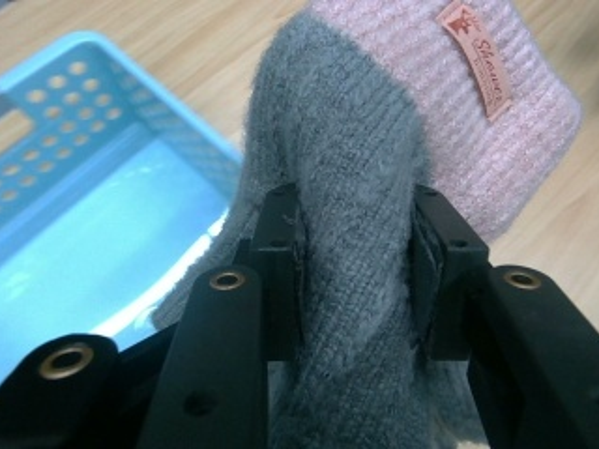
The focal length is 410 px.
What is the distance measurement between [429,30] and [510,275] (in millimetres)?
68

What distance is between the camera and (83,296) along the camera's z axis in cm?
29.0

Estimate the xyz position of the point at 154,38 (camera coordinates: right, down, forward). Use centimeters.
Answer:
(-12.7, -16.4, 36.5)

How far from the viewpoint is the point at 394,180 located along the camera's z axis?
93 millimetres

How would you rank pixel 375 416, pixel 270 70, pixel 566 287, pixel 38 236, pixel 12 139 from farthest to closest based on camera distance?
1. pixel 12 139
2. pixel 38 236
3. pixel 566 287
4. pixel 270 70
5. pixel 375 416

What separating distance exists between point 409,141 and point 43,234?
29.7cm

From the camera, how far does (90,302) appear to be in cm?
28.9

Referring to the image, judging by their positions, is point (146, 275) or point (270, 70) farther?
point (146, 275)

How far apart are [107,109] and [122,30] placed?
4.31 inches

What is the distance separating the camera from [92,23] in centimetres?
37.3

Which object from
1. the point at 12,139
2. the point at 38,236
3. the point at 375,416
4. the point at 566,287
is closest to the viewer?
the point at 375,416

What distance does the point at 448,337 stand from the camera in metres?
0.08

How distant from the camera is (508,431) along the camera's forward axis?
61mm

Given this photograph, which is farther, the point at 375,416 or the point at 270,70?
the point at 270,70

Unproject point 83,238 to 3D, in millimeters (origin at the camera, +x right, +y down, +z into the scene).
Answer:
(-156, 10, 304)

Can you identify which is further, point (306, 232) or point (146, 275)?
point (146, 275)

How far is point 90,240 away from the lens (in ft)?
0.99

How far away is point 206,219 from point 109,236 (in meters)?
0.07

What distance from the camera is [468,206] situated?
0.386 feet

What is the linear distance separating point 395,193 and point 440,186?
0.094ft

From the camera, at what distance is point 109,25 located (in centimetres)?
37.2

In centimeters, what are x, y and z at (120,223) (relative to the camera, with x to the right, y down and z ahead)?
(-13.1, -0.1, 30.7)
